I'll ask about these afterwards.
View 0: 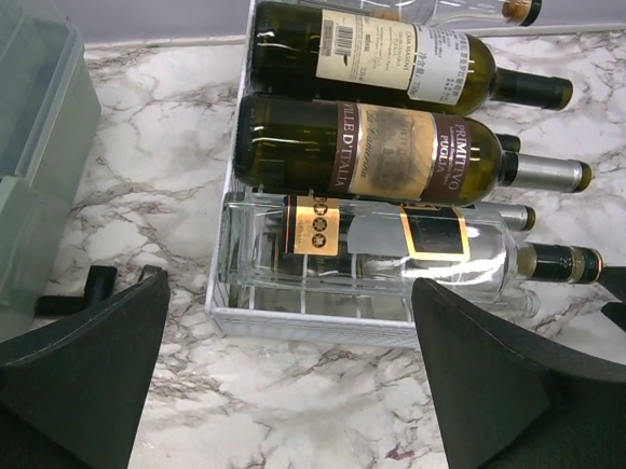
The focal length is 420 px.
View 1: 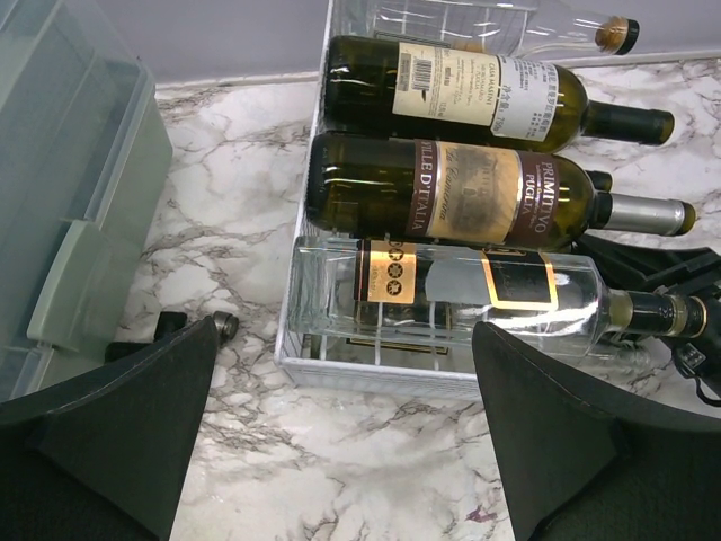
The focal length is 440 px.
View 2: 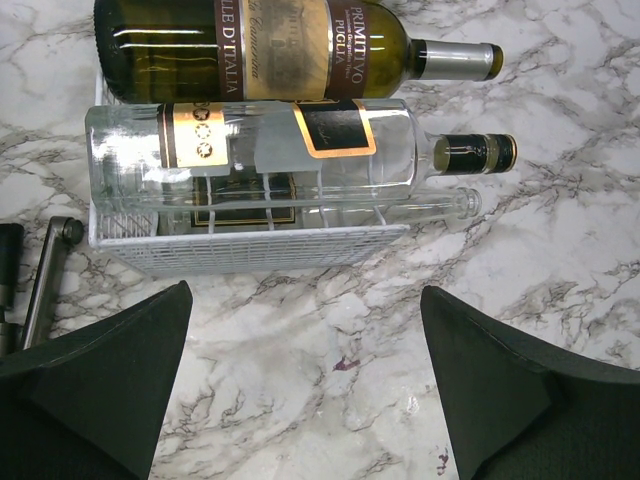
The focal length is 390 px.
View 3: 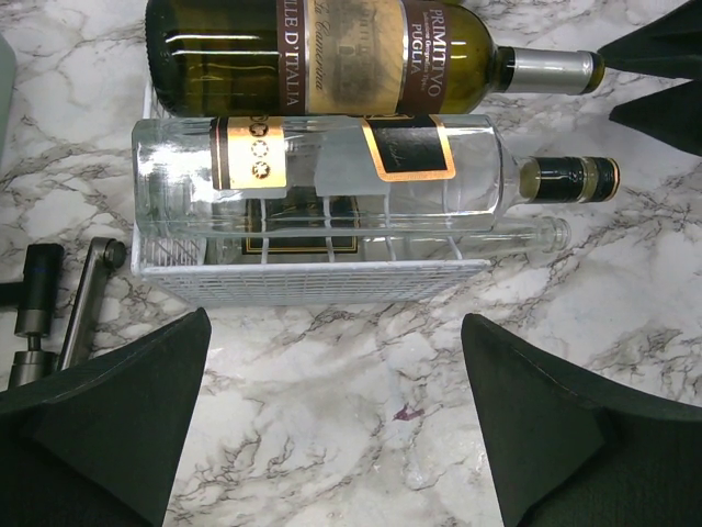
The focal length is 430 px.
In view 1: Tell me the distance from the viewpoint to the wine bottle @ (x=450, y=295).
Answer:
10.6 in
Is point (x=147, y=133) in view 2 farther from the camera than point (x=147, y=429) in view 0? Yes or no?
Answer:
No
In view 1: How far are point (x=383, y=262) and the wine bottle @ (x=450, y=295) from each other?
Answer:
1.8 in
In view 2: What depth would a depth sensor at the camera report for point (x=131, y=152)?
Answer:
8.6 in
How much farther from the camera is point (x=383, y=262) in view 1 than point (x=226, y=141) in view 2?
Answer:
1.7 in
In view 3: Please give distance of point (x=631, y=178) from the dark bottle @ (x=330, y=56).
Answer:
14.6 in
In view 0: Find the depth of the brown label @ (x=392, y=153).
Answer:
12.1 in
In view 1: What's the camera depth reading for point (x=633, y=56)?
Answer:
23.0 in
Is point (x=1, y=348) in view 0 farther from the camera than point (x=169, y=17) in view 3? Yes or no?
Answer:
No
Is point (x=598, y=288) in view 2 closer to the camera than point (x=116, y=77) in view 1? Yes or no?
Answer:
No
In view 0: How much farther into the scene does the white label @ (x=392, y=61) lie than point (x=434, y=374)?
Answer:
8.4 in
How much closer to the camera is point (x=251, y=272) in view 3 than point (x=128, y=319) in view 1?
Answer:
7.5 in
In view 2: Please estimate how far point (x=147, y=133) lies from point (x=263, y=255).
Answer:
4.9 in
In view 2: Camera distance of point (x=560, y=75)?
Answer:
20.1 in
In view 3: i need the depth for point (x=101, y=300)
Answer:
14.1 in
